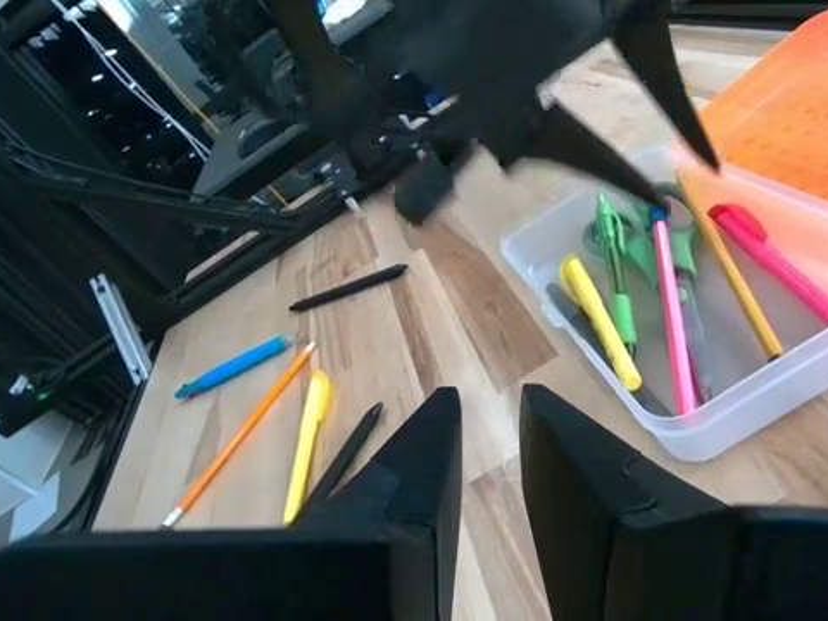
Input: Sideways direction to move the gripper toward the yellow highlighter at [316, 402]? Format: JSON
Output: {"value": "left"}
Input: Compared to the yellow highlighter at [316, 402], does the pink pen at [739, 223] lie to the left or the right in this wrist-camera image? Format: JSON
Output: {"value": "right"}
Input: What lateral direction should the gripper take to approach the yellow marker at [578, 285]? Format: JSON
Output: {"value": "right"}
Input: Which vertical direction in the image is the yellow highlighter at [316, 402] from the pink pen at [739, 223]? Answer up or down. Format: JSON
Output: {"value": "down"}
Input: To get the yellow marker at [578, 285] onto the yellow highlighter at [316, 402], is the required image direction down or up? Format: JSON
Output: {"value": "down"}
